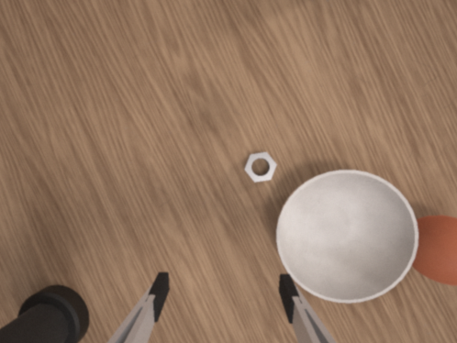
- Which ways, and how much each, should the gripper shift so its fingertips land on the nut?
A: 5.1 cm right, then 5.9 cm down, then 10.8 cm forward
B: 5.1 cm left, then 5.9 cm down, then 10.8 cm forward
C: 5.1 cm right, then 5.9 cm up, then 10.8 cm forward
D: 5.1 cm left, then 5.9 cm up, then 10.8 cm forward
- C
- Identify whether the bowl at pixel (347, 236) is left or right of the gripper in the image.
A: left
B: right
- B
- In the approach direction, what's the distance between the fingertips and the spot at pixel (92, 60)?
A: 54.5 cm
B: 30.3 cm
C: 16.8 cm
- C
